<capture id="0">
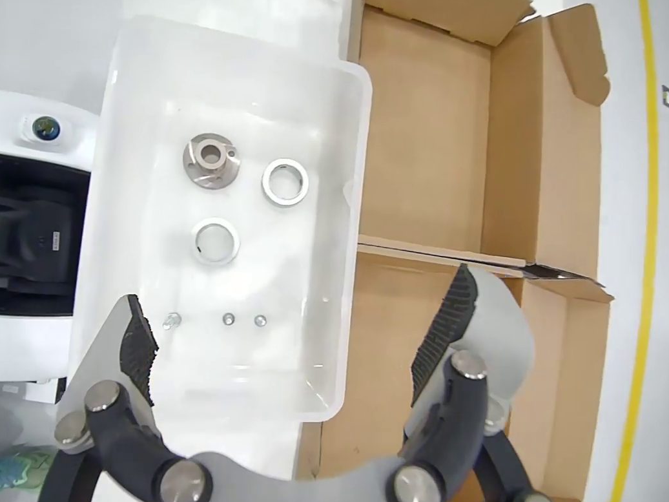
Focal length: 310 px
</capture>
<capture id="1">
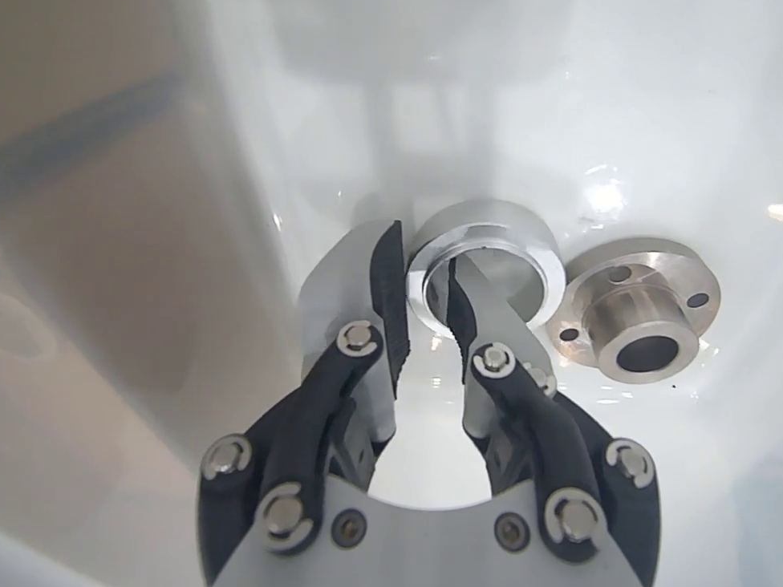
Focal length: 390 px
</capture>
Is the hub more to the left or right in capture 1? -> Right.
